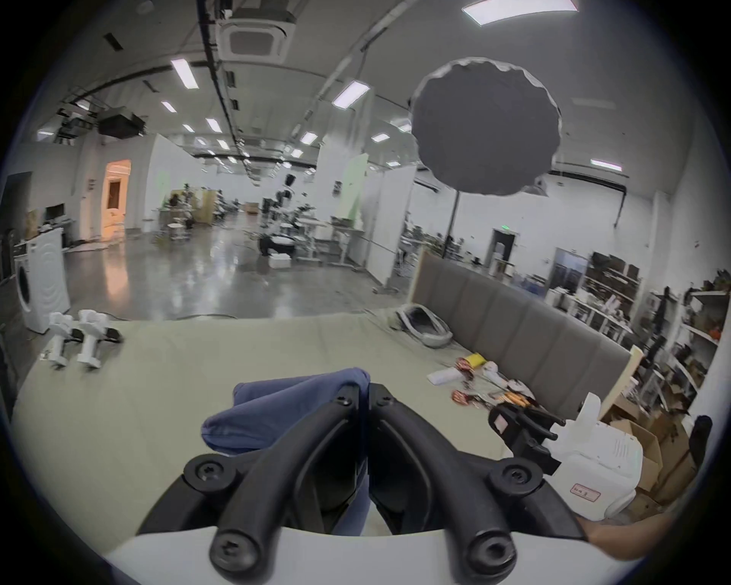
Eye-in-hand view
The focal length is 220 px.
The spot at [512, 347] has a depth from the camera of 740mm.
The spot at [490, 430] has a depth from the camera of 494mm.
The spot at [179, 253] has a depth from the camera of 3092mm.
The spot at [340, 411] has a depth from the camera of 81mm.
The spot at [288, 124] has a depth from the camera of 5352mm.
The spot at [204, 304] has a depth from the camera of 1742mm.
